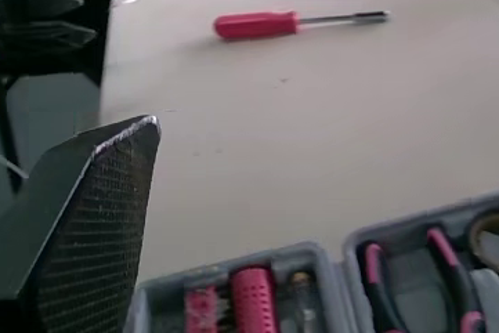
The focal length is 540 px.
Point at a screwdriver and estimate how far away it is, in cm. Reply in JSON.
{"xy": [259, 24], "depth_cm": 54.0}
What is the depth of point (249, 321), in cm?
29.5
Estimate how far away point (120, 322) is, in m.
0.08
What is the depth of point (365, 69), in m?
0.47
